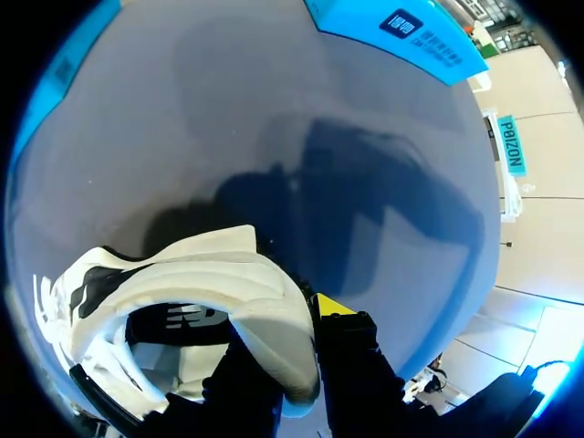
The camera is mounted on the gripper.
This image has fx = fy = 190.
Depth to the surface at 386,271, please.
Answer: 20.7 centimetres
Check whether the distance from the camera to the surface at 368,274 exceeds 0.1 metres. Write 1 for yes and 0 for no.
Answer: 1
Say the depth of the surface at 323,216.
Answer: 17.7 centimetres
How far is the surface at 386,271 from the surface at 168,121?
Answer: 27.8 centimetres
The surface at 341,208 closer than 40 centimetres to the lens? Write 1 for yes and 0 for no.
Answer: 1
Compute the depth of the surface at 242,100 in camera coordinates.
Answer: 14.5 centimetres
